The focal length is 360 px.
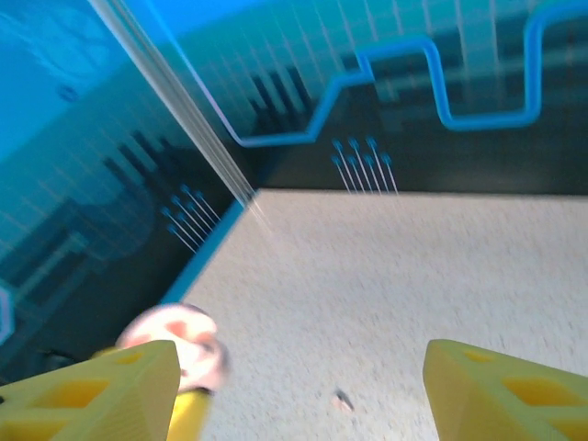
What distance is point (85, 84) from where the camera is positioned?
0.67 metres

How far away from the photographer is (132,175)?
758 mm

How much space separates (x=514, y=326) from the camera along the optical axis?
463 millimetres

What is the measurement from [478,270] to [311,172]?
407 mm

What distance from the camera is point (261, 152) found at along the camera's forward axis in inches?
33.34

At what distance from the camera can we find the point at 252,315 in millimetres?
672

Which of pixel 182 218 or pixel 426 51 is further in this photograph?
pixel 182 218

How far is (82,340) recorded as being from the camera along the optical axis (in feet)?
2.31

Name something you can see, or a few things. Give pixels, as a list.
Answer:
- case (176,347)

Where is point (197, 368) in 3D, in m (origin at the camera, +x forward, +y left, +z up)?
(0.179, 0.049, -0.072)

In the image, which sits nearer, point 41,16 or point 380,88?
point 380,88

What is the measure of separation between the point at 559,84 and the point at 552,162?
0.408 feet

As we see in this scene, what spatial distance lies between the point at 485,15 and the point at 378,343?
0.45 meters

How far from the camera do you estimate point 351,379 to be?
510mm

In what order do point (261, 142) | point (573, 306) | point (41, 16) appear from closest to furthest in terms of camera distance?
point (573, 306)
point (41, 16)
point (261, 142)

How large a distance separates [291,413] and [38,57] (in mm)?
715

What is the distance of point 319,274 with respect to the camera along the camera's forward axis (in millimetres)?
670

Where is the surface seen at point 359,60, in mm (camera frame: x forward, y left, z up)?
(553, -99, 254)
